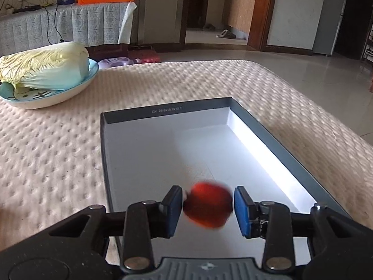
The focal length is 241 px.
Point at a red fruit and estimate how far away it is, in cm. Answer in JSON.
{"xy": [207, 205], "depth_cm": 12.7}
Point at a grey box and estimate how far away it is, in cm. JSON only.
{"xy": [277, 155], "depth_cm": 24.5}
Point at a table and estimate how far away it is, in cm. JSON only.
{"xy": [32, 153], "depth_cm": 24.1}
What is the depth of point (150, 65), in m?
0.511
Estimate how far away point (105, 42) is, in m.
1.489
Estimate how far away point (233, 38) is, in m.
2.960
